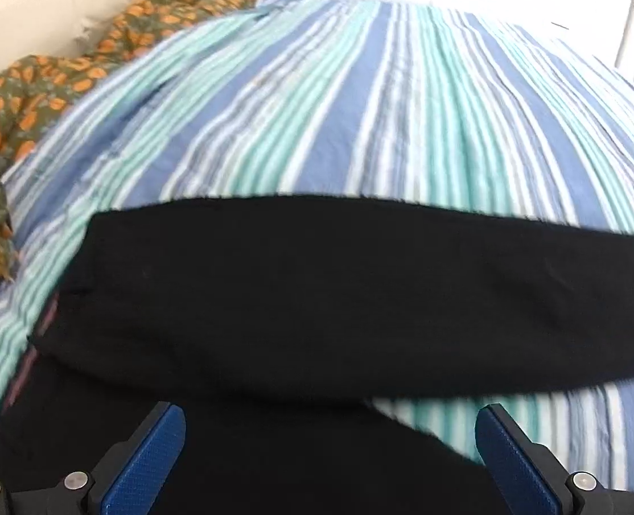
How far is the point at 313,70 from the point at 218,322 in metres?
0.469

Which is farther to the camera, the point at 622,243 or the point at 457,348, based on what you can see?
the point at 622,243

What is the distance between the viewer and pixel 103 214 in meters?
0.317

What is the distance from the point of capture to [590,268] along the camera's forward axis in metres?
0.236

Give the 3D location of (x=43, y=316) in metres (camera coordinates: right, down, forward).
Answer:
(-0.259, 0.044, 0.255)

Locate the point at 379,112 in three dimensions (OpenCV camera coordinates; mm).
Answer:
(77, -185, 414)

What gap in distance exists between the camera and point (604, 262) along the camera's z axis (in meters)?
0.239

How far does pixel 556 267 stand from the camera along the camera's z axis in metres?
0.239

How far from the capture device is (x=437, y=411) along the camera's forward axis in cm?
18.4

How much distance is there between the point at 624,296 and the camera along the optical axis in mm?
213

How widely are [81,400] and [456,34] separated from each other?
1.038 m

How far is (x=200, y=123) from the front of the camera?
425 mm

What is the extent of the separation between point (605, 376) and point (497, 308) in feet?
0.337

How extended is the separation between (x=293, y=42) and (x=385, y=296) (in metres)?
0.659

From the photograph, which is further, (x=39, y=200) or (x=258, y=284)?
(x=39, y=200)

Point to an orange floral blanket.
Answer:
(48, 82)

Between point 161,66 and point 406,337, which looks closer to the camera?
point 406,337

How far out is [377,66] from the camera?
538mm
